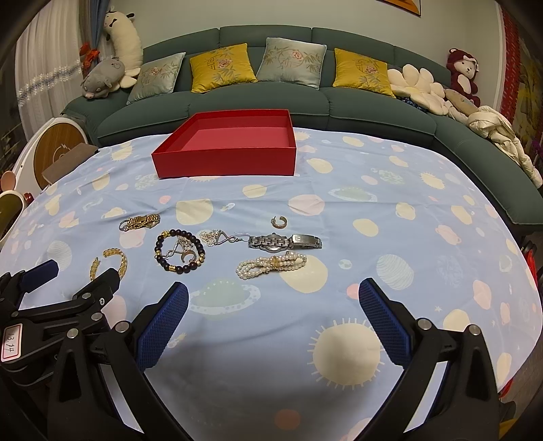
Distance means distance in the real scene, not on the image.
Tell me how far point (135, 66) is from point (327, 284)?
2.039m

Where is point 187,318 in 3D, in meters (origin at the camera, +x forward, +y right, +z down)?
(0.162, -0.075, 0.088)

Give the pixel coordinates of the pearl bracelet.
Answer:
(271, 265)

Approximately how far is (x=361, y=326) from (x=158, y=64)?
5.722 ft

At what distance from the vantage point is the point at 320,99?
88.3 centimetres

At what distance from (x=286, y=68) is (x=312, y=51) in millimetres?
232

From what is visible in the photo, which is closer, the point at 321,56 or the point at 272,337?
the point at 272,337

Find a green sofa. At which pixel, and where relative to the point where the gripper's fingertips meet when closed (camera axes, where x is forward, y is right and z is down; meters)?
[305, 98], offset (0.751, 0.162, -0.622)

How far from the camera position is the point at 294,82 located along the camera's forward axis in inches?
43.06

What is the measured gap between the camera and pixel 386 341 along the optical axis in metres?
0.071

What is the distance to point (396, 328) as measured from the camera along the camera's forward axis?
0.065 meters

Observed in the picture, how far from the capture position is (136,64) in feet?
3.652

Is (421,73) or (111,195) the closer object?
(111,195)

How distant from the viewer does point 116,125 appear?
0.887m

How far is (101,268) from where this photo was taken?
0.625ft

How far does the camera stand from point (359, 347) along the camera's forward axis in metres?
0.140

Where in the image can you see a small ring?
(278, 222)

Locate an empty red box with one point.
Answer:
(227, 147)

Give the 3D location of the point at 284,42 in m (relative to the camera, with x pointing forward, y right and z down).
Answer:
(1.012, 0.087, -1.178)

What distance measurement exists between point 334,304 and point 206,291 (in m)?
0.119

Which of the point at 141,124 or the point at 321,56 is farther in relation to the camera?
the point at 321,56
